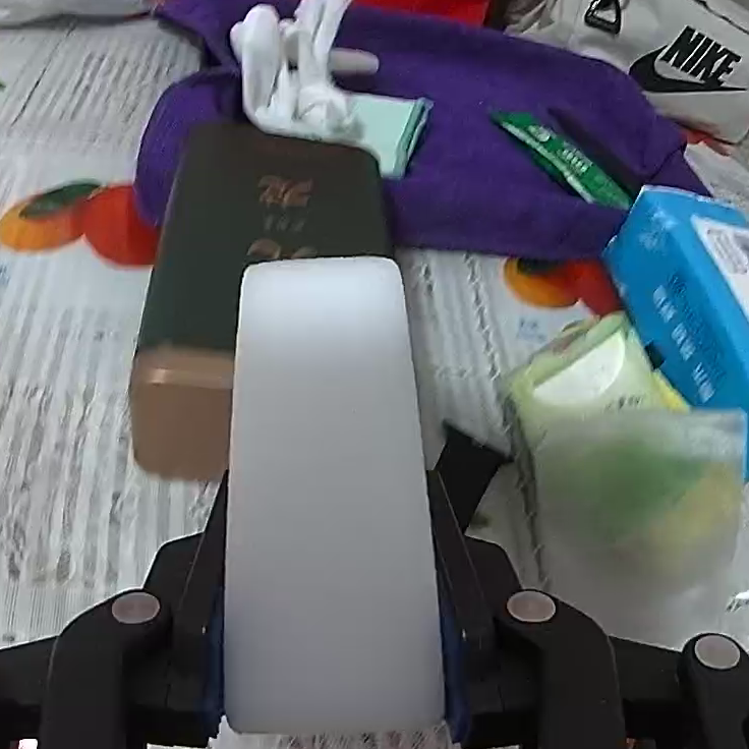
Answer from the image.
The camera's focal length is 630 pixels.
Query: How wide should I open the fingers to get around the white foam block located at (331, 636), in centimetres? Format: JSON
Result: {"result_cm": 3.1}
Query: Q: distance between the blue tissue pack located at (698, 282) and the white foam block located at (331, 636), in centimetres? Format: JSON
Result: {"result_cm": 25.4}
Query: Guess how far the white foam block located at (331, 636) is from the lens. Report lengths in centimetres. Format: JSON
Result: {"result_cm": 8.2}
